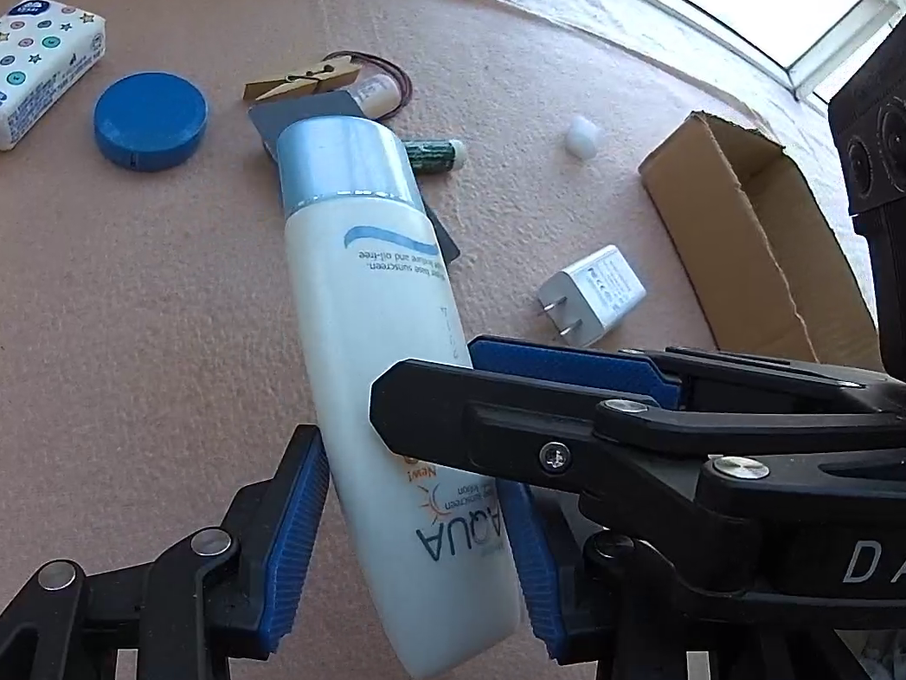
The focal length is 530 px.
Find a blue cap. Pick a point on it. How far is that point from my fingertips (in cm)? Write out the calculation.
Where the fingertips would meet: pixel (411, 439), depth ≈ 13.1 cm
Blue cap: pixel (330, 156), depth ≈ 13.0 cm
Forward = object depth - fingertip depth = 13.0 - 13.1 = -0.1 cm
Right of the fingertips ≈ -2.1 cm
Down from the fingertips ≈ -7.1 cm
Total distance = √(forward² + right² + down²) = √((-0.1)² + (-2.1)² + (-7.1)²) = 7.4 cm
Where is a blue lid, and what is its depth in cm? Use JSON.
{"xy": [151, 117], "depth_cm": 19.0}
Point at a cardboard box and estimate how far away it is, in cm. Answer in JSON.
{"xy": [767, 266], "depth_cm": 25.3}
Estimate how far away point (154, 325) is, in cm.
16.8
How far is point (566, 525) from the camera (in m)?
0.08
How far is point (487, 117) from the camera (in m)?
0.30
